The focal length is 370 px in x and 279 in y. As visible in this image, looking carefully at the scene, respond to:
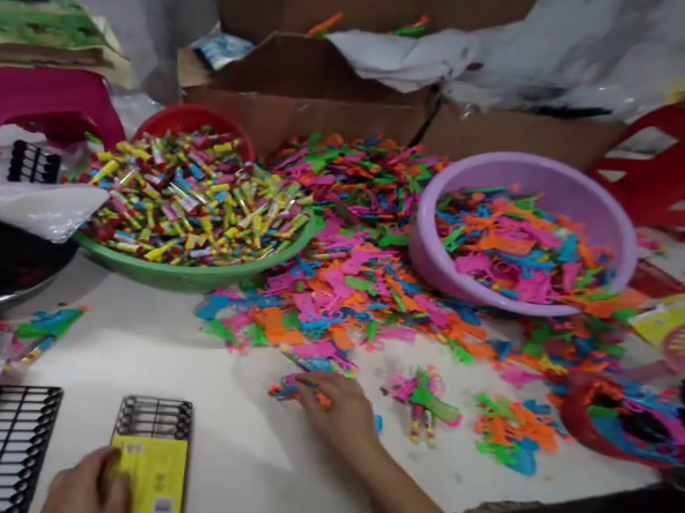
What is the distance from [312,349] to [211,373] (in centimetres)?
15.1

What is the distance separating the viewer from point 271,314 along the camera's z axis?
531mm

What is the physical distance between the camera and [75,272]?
1.507ft

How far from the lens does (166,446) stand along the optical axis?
311 mm

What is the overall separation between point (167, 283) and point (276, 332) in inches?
7.11

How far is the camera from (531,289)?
2.009 ft

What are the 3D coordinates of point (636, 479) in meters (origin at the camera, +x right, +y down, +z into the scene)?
(0.368, 0.383, 0.539)

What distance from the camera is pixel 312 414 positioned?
353 millimetres

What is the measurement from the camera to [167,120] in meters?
0.676

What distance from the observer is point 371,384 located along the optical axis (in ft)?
1.678

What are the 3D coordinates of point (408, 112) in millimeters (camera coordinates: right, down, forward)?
(110, -365, 904)

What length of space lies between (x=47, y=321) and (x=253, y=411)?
0.315 m

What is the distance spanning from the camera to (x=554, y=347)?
705 mm

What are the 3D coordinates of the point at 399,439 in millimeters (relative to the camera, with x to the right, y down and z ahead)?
(77, 304, 454)

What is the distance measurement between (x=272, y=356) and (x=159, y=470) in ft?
0.769

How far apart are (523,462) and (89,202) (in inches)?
26.13

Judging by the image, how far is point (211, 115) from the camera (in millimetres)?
709
